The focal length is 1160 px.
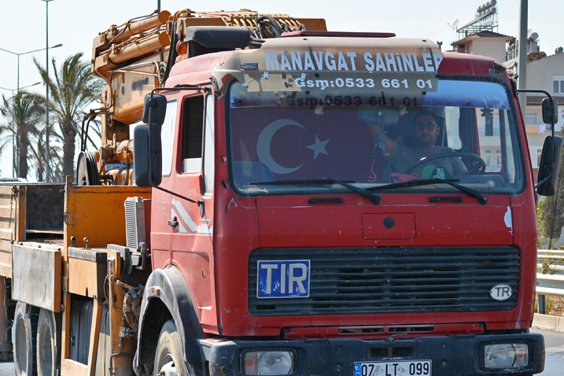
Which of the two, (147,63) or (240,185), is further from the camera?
(147,63)

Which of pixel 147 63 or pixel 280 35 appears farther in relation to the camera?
pixel 147 63

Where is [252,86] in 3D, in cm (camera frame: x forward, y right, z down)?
(686, -17, -60)

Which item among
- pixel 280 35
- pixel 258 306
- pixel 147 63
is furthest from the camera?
pixel 147 63

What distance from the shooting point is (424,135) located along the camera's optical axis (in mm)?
7014

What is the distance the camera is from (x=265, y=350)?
21.4 feet

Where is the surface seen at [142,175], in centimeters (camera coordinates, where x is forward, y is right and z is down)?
(711, -85, -7)

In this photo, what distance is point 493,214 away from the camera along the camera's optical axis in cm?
685

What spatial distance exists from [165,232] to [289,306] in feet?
3.95

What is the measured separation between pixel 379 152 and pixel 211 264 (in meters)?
1.21

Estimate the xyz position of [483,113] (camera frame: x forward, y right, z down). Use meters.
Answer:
(7.17, 1.25, -0.46)

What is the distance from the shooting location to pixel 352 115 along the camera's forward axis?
6930 millimetres

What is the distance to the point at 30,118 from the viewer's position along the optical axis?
51.5 meters

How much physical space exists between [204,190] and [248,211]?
38 centimetres

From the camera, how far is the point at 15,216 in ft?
35.5

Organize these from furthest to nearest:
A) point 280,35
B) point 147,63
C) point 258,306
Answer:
1. point 147,63
2. point 280,35
3. point 258,306

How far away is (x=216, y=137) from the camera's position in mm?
6800

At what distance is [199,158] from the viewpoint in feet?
22.9

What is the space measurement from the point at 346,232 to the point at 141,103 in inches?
200

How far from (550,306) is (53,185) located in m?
11.2

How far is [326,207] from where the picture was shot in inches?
261

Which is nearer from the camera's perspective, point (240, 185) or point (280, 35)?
point (240, 185)

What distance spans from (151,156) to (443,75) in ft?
6.11
